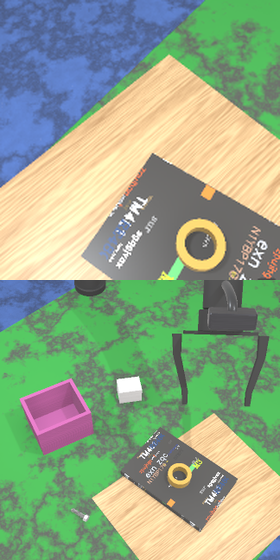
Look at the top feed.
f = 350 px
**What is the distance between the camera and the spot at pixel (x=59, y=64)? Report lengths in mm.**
Approx. 1694 millimetres.

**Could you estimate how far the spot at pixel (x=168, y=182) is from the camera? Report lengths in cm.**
Approx. 40.1 centimetres.

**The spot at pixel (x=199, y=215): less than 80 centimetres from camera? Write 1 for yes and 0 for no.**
1

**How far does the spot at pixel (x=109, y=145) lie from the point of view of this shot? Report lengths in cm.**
Approx. 44.5 centimetres.

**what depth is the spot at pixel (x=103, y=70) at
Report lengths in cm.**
Approx. 165.7 centimetres.

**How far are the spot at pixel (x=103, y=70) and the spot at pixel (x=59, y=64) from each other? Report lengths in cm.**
Approx. 22.8 centimetres.

